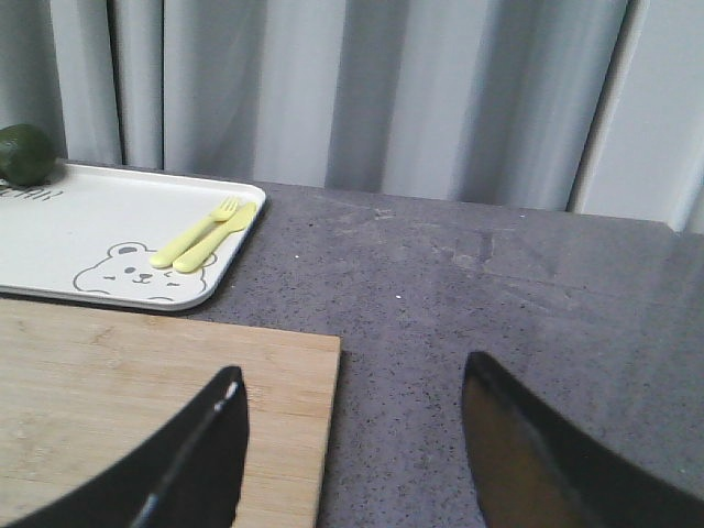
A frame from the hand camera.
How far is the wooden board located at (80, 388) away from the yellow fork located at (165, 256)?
Approximately 184 millimetres.
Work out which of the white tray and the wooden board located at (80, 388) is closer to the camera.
Should be the wooden board.
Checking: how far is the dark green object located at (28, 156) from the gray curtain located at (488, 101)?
Roughly 545 millimetres in a straight line.
